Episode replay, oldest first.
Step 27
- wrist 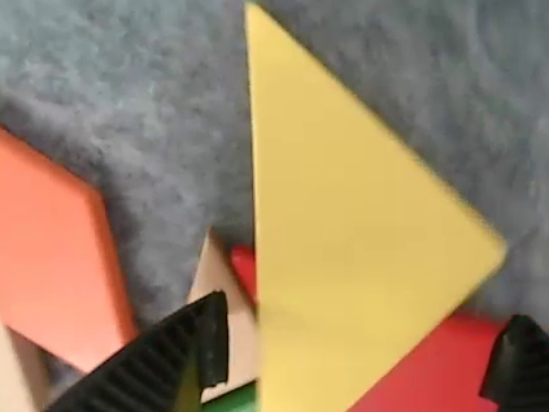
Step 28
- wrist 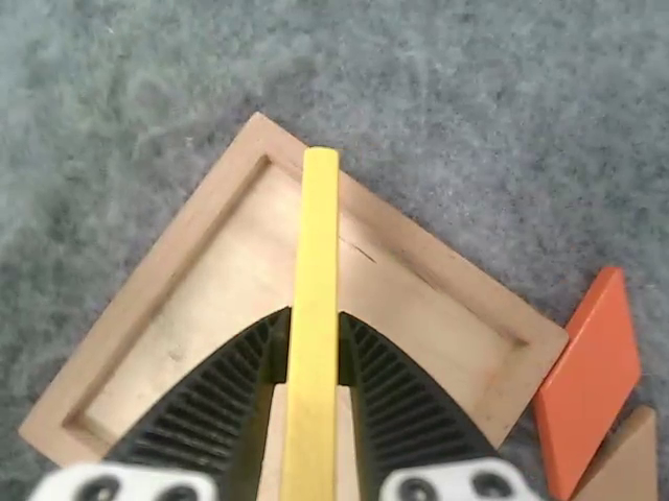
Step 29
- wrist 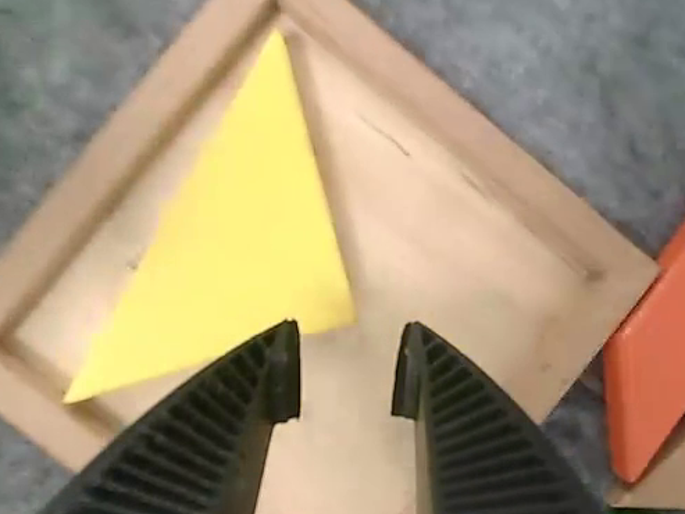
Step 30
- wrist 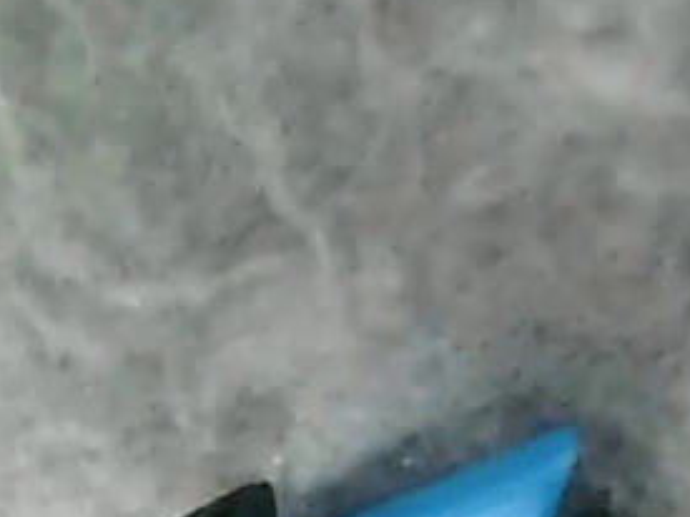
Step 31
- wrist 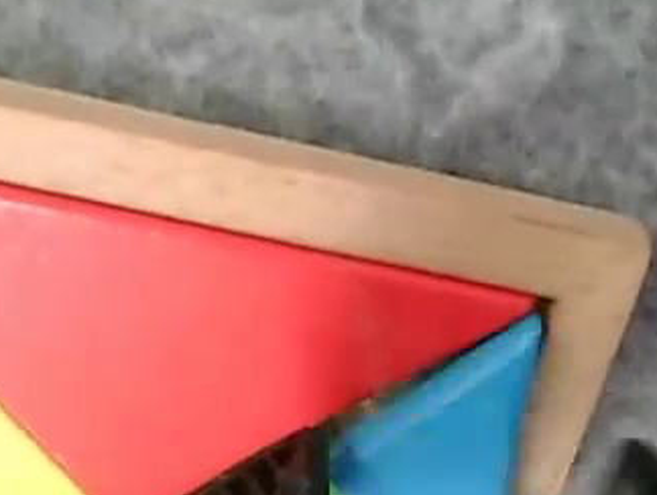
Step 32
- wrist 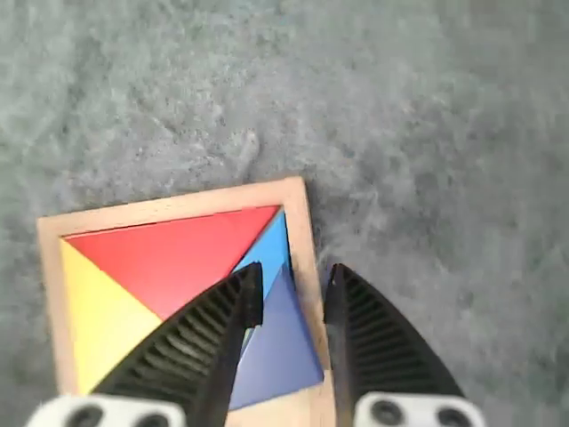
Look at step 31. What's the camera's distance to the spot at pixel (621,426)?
137 mm
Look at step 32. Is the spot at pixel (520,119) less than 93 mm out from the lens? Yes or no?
No
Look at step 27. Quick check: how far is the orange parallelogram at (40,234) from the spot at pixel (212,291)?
38 mm
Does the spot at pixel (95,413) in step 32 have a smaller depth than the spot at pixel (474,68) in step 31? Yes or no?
Yes
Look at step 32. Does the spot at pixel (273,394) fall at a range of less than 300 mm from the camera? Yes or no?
Yes
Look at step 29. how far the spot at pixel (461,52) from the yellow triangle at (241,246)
73 mm
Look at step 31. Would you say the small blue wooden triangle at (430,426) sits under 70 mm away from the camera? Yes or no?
No
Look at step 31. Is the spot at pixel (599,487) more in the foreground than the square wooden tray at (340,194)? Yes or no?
No
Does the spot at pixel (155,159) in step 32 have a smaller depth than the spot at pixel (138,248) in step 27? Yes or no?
No
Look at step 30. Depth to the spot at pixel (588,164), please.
106 mm
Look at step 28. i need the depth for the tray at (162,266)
148 mm
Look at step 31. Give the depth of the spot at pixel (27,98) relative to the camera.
113 mm
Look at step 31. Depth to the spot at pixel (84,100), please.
116 mm
